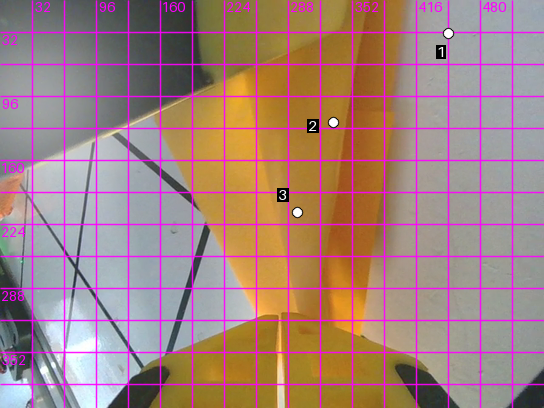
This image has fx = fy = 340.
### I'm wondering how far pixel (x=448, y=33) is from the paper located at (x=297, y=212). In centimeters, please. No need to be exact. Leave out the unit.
5

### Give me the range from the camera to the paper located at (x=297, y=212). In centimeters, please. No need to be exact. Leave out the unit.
9

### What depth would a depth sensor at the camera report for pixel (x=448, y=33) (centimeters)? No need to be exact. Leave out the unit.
7

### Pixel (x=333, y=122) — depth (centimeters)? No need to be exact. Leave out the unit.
8

